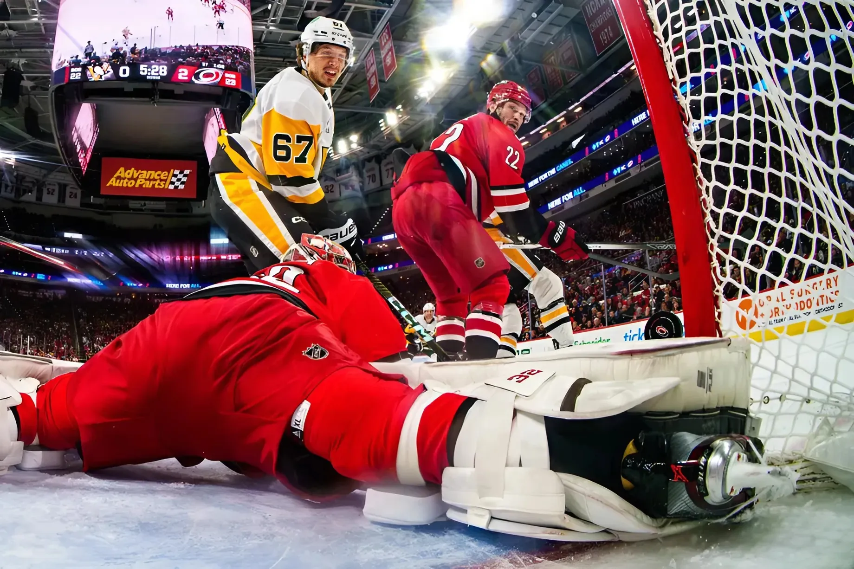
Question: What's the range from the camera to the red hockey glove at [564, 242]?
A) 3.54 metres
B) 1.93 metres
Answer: A

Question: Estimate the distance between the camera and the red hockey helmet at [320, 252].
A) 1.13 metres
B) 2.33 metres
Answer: B

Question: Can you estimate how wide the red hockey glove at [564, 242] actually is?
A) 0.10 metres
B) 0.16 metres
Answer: B

